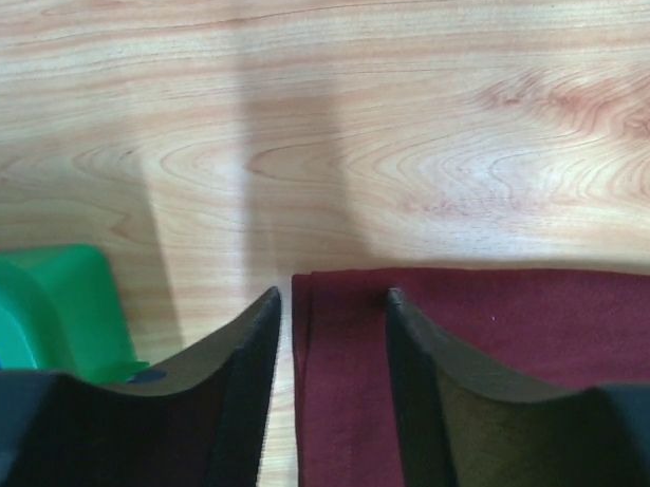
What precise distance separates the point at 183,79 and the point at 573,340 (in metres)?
0.178

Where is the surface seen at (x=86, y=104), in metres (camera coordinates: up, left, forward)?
(0.048, 0.083, 0.144)

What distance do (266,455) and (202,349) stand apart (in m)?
0.131

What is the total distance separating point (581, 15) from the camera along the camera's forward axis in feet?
0.420

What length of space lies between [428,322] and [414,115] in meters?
0.072

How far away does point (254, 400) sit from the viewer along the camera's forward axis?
105mm

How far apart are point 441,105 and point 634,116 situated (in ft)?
0.220

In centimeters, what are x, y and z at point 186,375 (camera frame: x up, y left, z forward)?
(-2.4, 2.5, 7.4)

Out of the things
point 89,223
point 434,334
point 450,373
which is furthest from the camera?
point 89,223

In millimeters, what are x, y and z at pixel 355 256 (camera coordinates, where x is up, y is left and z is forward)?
(-5, -12, 159)

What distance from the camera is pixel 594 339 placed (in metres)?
0.163

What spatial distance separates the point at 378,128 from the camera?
143mm

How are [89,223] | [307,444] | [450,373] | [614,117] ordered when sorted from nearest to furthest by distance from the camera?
[450,373]
[614,117]
[89,223]
[307,444]

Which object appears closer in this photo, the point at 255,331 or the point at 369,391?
the point at 255,331

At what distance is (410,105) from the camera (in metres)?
0.140

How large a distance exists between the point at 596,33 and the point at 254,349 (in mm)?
144

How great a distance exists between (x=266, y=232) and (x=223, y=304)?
3.6cm

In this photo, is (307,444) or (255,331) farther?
(307,444)

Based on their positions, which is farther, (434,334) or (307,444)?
(307,444)

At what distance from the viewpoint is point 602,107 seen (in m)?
0.137

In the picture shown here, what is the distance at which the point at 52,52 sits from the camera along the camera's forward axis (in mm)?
138

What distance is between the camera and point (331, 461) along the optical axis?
190 millimetres

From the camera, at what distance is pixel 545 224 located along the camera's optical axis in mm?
152
